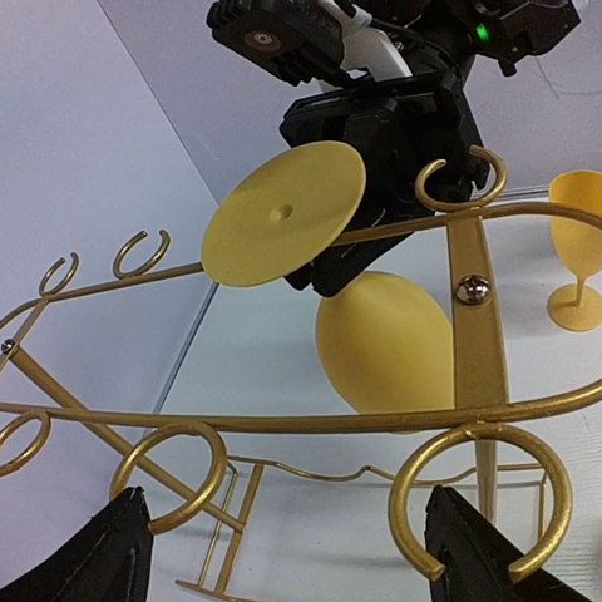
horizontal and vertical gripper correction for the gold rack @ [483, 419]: right by 3.9 cm / up by 3.1 cm
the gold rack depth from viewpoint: 7.8 cm
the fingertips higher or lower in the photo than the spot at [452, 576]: higher
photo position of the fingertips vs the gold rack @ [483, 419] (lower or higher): lower
